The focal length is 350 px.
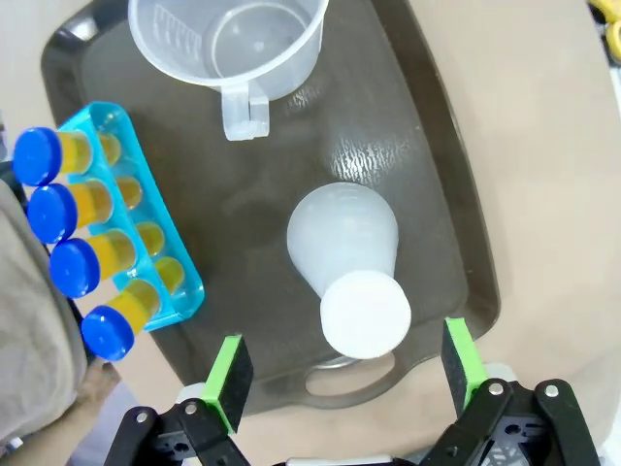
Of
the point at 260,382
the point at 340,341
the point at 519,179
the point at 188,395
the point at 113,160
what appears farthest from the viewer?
the point at 260,382

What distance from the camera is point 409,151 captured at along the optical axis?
25.7 cm

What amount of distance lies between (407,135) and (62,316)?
0.435m

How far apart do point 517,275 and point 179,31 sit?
1.104 feet

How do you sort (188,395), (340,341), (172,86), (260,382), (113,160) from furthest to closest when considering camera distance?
(260,382), (172,86), (113,160), (340,341), (188,395)

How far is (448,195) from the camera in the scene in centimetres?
26.3

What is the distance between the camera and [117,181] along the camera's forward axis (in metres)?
0.215

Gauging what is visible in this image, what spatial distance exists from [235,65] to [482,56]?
19.8 cm

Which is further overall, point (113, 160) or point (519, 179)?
point (519, 179)

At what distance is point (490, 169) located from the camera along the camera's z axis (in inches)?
10.47

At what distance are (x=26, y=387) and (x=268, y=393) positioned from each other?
293 mm

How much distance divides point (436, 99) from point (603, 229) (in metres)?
0.241

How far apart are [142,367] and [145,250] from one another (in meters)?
0.171

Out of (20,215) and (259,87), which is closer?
(259,87)

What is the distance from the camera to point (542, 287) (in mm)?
297

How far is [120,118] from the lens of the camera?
23.4 centimetres

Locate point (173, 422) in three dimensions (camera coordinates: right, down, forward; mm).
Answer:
(-45, 58, 95)

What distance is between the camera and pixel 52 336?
0.332 m

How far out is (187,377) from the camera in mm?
287

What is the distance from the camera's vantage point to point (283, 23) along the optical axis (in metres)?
0.229

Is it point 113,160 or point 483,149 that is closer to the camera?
point 113,160

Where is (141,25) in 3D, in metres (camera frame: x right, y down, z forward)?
(-0.081, -0.100, 0.130)

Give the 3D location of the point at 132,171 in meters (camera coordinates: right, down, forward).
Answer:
(-0.135, -0.050, 0.236)
